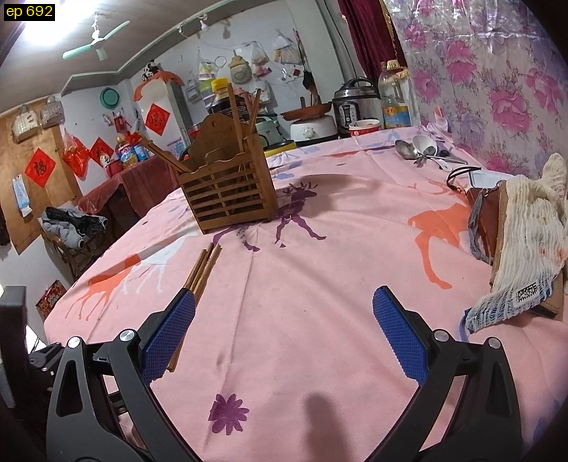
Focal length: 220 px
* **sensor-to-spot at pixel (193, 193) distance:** 36cm
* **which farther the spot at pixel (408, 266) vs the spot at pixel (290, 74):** The spot at pixel (290, 74)
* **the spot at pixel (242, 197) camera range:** 35cm
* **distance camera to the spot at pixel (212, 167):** 32cm
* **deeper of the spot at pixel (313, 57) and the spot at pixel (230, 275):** The spot at pixel (313, 57)
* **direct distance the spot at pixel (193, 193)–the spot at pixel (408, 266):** 34cm
